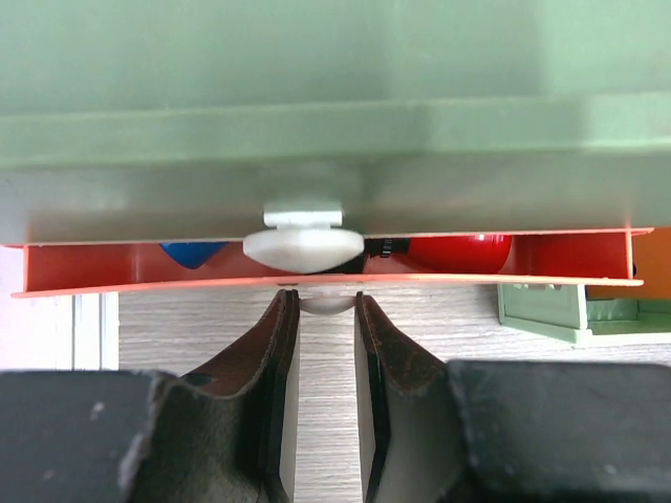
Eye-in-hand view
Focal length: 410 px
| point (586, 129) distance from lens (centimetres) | 3.8 |
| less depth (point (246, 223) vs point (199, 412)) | point (199, 412) |
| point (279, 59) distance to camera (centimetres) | 4.1 |
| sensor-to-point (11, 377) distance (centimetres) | 3.4 |
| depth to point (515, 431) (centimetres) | 3.1 |
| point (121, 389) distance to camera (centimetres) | 3.3 |
